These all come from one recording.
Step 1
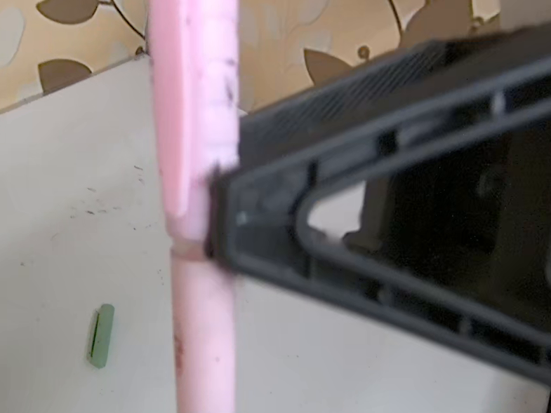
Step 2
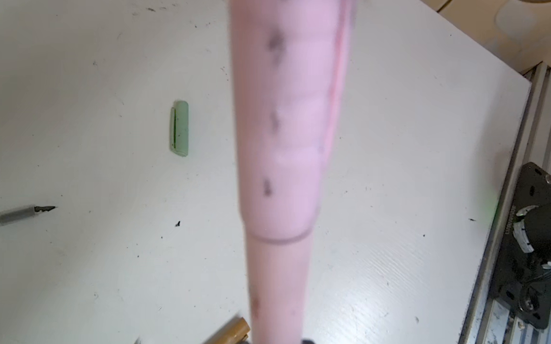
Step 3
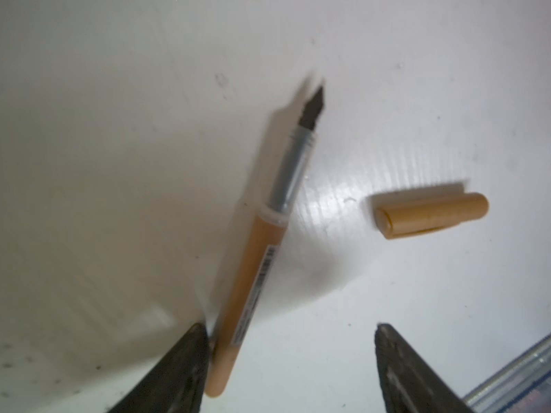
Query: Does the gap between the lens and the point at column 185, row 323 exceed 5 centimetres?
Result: yes
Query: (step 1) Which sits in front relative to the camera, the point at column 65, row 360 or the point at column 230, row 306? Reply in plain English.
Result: Comparing the point at column 65, row 360 with the point at column 230, row 306, the nearer to the camera is the point at column 230, row 306.
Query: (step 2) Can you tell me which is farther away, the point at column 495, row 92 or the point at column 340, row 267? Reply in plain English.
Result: Of the point at column 495, row 92 and the point at column 340, row 267, the camera is farther from the point at column 495, row 92.
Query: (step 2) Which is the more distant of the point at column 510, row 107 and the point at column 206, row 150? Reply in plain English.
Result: Checking the point at column 510, row 107 against the point at column 206, row 150, the farther from the camera turns out to be the point at column 510, row 107.
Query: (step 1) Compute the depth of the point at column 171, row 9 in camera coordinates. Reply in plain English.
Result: The camera sees the point at column 171, row 9 at a depth of 7 centimetres.
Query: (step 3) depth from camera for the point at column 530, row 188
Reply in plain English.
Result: Looking through the camera, the point at column 530, row 188 is about 12 centimetres away.
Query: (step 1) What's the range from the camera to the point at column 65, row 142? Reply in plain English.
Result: Seen from the camera, the point at column 65, row 142 lies at a depth of 58 centimetres.
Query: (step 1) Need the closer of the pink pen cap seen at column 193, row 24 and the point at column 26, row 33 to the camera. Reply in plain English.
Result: Between the pink pen cap seen at column 193, row 24 and the point at column 26, row 33, the one closer to the camera is the pink pen cap seen at column 193, row 24.
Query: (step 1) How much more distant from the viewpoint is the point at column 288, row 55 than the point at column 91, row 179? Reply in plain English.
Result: The depth of the point at column 288, row 55 minus the depth of the point at column 91, row 179 comes out to 20 centimetres.
